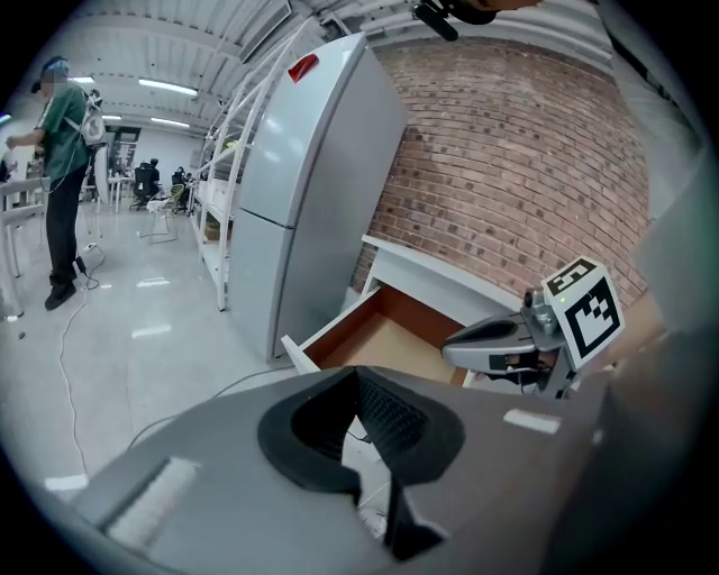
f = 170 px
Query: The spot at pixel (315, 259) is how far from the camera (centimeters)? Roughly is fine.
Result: 71 cm
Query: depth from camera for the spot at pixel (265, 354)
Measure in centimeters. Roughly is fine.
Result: 73 cm
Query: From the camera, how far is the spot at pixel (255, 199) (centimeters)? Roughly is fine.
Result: 60 cm
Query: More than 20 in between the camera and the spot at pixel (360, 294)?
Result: yes
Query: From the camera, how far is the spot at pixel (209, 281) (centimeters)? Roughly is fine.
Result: 117 cm
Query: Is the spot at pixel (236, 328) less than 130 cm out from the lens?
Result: yes
